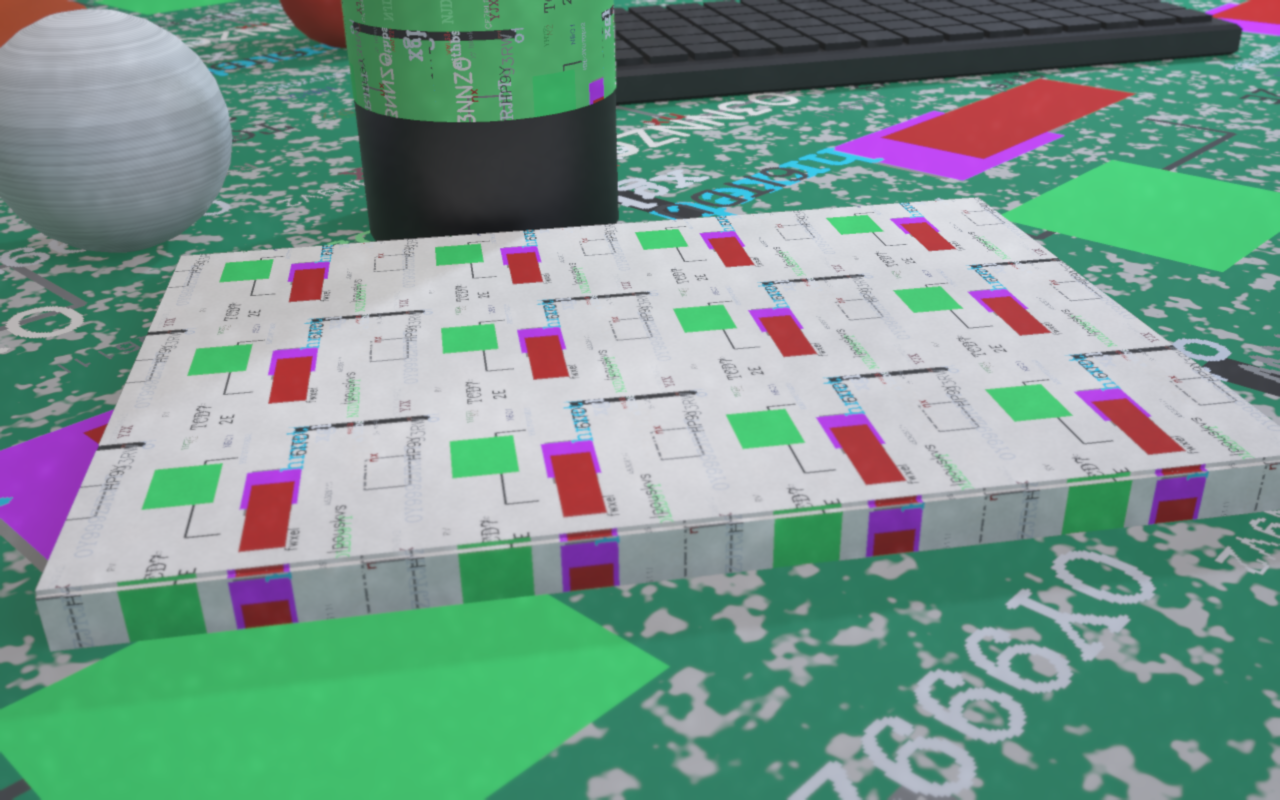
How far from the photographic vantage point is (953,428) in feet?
0.777

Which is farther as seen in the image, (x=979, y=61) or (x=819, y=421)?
(x=979, y=61)

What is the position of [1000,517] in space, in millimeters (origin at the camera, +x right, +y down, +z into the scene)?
(64, 21, 220)

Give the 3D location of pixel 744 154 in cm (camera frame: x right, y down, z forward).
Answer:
(3.7, -8.6, 44.0)

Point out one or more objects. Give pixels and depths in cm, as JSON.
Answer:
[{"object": "book", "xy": [624, 417], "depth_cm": 24.3}, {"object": "keyboard", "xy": [890, 42], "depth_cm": 52.9}]

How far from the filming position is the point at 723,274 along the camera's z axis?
0.309 m

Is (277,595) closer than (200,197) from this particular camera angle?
Yes

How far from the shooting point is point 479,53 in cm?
32.3

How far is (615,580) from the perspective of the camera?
212mm

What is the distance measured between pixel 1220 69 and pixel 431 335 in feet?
1.371

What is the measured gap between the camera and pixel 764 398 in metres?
0.249

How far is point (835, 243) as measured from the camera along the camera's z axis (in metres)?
0.327

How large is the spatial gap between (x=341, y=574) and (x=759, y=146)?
288mm

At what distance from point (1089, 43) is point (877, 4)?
0.105 metres

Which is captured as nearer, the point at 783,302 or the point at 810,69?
the point at 783,302

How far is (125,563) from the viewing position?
20.2 cm

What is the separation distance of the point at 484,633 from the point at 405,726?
0.023 m

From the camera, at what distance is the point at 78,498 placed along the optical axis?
220mm
